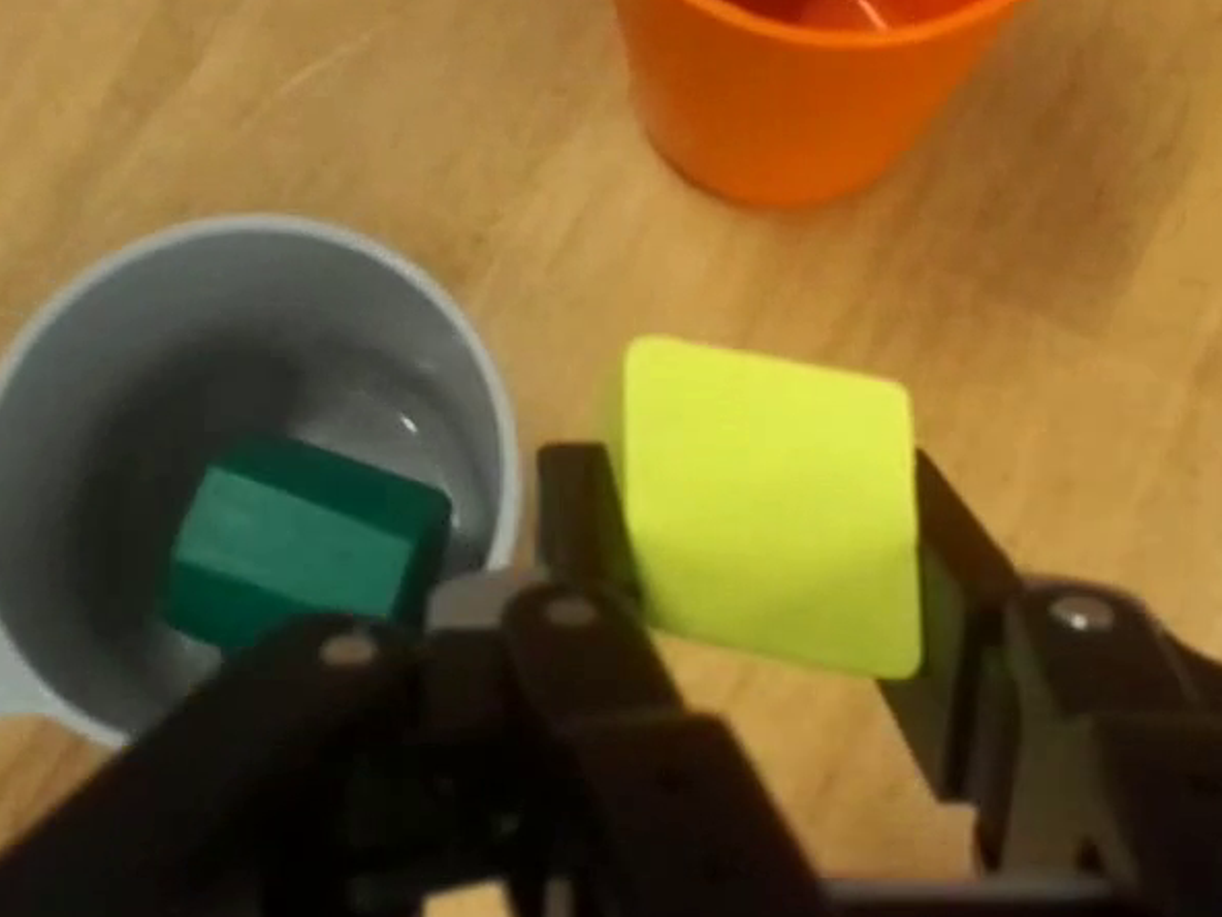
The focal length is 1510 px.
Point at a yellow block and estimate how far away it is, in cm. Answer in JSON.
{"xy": [773, 509], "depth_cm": 15.5}
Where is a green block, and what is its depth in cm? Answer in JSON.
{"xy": [310, 542], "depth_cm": 24.4}
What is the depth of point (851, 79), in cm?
22.6
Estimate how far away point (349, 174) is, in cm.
30.9
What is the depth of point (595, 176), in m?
0.304
